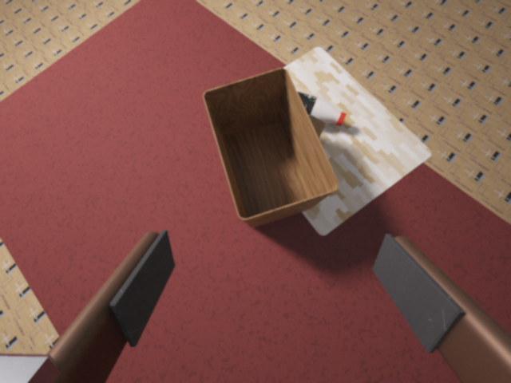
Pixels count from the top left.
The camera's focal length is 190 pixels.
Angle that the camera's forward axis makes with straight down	15 degrees
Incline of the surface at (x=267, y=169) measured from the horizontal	0 degrees
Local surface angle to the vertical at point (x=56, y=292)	90 degrees
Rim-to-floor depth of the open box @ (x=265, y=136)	16.3 centimetres
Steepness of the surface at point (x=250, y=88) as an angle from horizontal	90 degrees
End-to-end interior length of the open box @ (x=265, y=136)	23.5 centimetres
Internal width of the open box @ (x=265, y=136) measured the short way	15.3 centimetres
